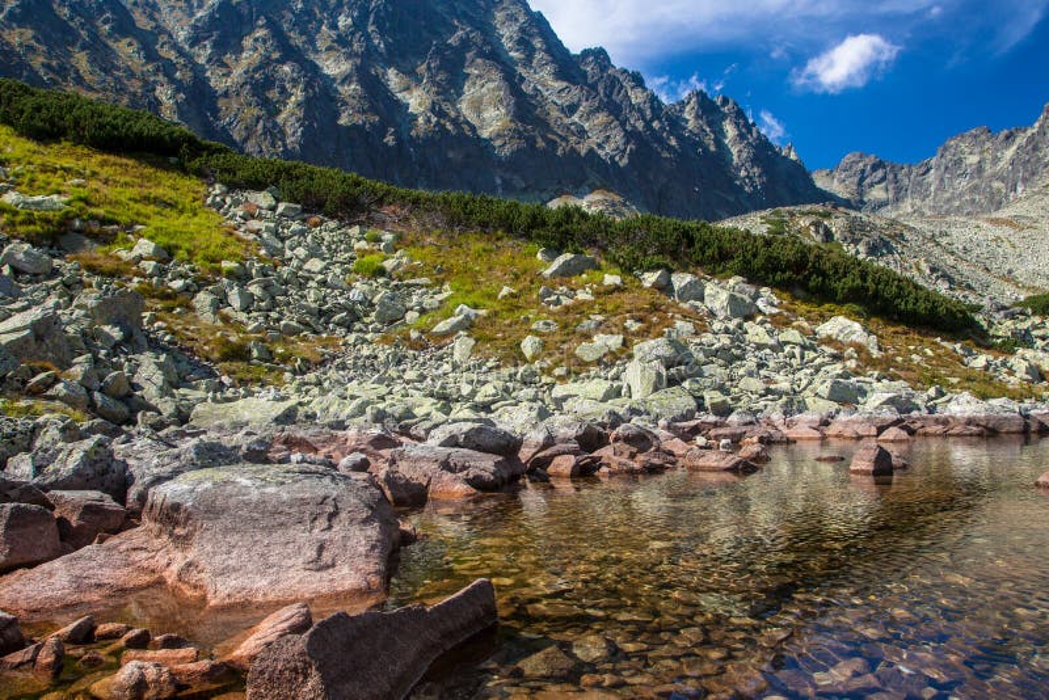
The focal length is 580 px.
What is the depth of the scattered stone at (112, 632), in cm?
565.6
